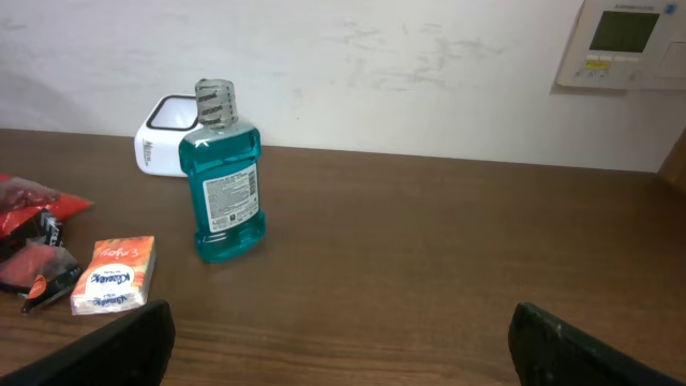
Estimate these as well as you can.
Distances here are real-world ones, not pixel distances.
Between the spot at (519, 265) and the spot at (527, 135), the distance is 33.2 cm.
The distance of the spot at (345, 120) from the spot at (677, 275) is about 48.5 cm.
The Euclidean distance from the spot at (446, 240) to the spot at (272, 112) measures 37.3 cm.
Comparing the spot at (89, 62) and the spot at (519, 265), the more distant object is the spot at (89, 62).
When the spot at (272, 112) and the spot at (677, 275) are compared by distance to the camera, the closer is the spot at (677, 275).
Between the spot at (446, 240) and the spot at (527, 135), the one lying at greater depth is the spot at (527, 135).
